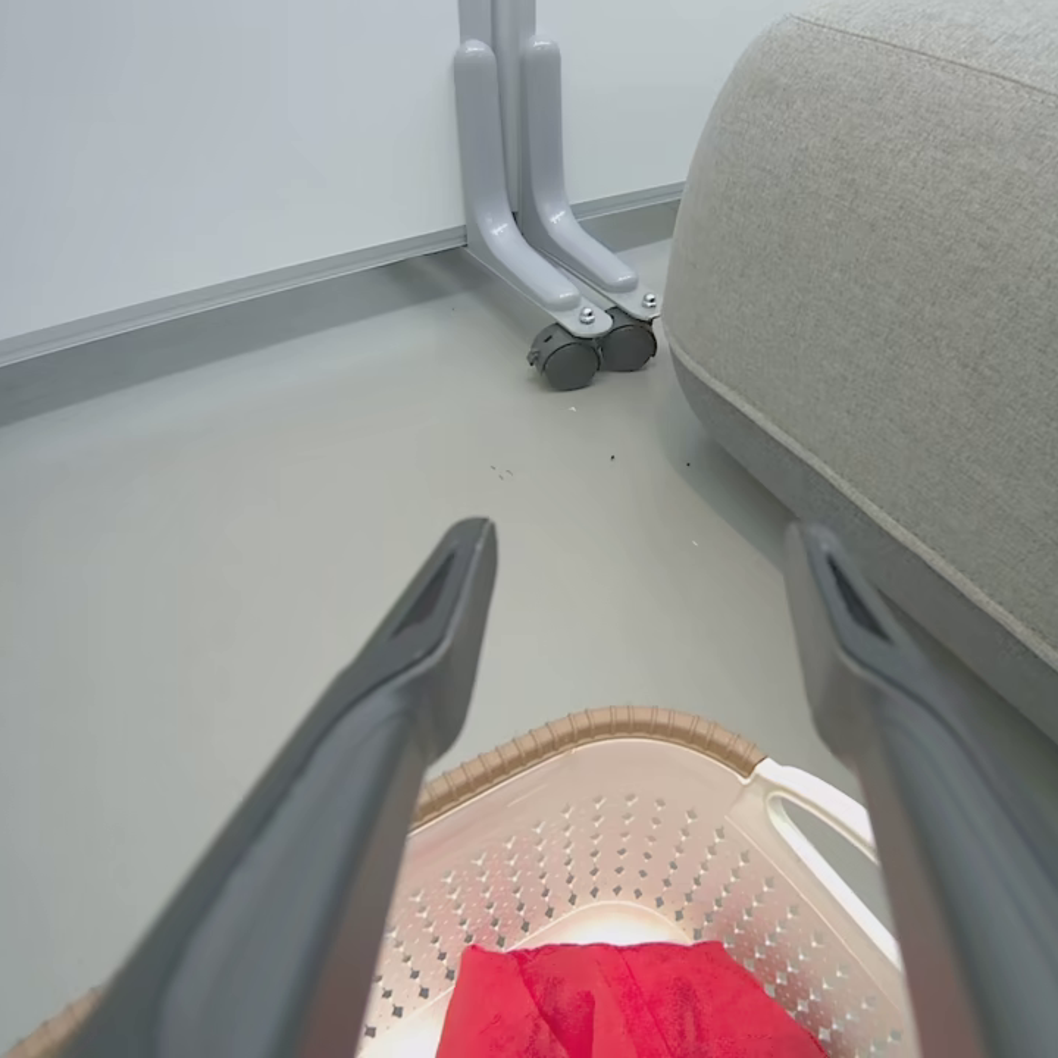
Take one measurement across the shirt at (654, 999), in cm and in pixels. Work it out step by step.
Real span ≈ 12.9 cm
Opposite edges: (450, 999), (775, 999)
Apparent span = 775 - 450 = 325 px
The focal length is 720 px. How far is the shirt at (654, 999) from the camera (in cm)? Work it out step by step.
Distance = focal length · real span / apparent span = 720 · 12.9 / 325 = 28.6 cm
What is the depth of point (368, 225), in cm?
64.0
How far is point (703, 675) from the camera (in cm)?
46.0
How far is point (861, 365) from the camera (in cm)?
37.9
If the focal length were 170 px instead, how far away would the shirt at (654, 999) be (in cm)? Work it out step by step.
Distance = focal length · real span / apparent span = 170 · 12.9 / 325 = 6.7 cm
